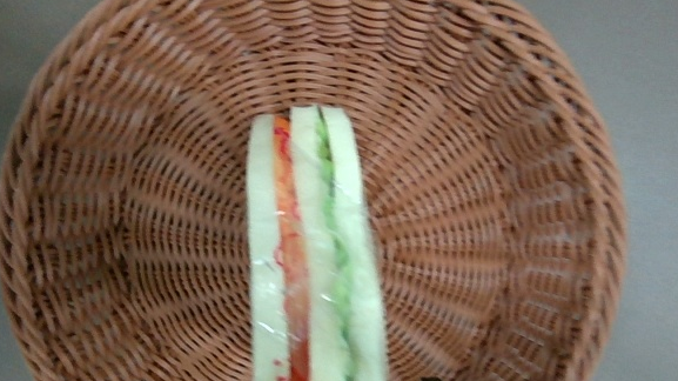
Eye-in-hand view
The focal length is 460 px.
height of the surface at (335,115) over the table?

Approx. 3.7 cm.

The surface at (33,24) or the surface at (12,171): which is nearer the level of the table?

The surface at (33,24).

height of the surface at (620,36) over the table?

Approx. 0.0 cm.

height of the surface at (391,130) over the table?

Approx. 1.7 cm.

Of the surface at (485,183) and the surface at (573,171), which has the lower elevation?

The surface at (485,183).

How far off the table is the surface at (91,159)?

Approx. 2.9 cm.

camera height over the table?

Approx. 26.1 cm.

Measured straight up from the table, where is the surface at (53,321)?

Approx. 4.2 cm.

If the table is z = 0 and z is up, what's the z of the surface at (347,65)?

Approx. 1.6 cm.

